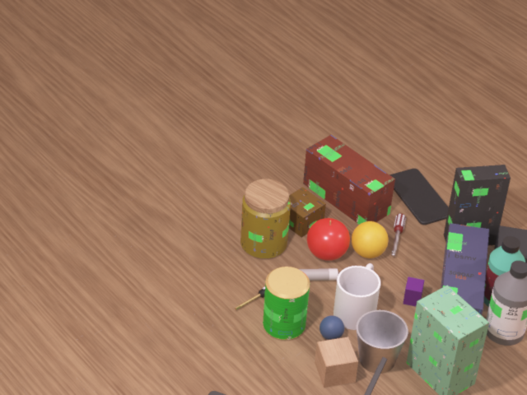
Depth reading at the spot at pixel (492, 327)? From the look of it, the spot at pixel (492, 327) is 7.6 feet from the camera.
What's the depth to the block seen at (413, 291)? In camera coordinates, the block seen at (413, 291) has a depth of 7.8 feet.
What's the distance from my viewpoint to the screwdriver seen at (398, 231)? Relative to the camera, the screwdriver seen at (398, 231) sits at a depth of 8.2 feet.
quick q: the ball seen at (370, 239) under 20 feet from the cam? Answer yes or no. yes
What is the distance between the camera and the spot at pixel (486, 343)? The distance from the camera to the spot at pixel (486, 343) comes out to 7.6 feet.
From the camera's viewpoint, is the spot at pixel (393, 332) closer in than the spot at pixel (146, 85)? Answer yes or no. yes
